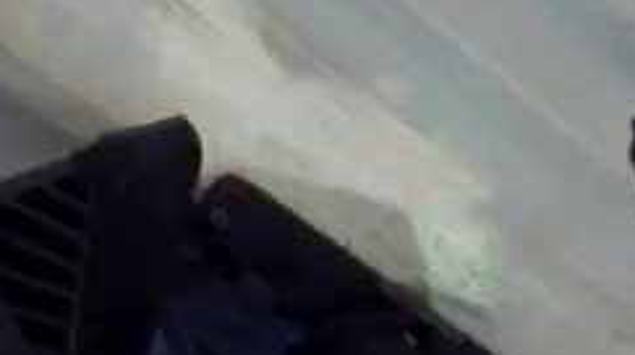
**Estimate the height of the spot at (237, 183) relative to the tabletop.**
0.000 meters

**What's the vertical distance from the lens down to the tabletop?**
0.311 meters

